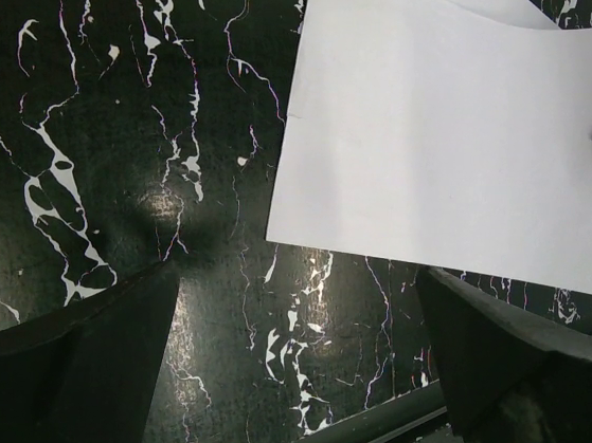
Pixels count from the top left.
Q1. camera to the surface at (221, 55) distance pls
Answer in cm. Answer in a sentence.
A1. In camera coordinates, the surface at (221, 55) has a depth of 24.6cm.

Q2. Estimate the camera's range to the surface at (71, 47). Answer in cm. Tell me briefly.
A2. The scene depth at the surface at (71, 47) is 21.0cm.

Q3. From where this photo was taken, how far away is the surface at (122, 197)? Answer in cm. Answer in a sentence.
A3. By my estimate, the surface at (122, 197) is 22.6cm from the camera.

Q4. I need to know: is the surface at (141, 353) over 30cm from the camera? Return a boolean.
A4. False

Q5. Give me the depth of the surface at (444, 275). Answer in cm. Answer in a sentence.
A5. In camera coordinates, the surface at (444, 275) has a depth of 13.1cm.

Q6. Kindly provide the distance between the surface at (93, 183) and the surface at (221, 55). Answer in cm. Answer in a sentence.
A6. Measured point to point, the surface at (93, 183) and the surface at (221, 55) are 10.4cm apart.

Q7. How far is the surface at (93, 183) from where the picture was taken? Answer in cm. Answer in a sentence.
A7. From the viewpoint of this photo, the surface at (93, 183) is 21.9cm away.

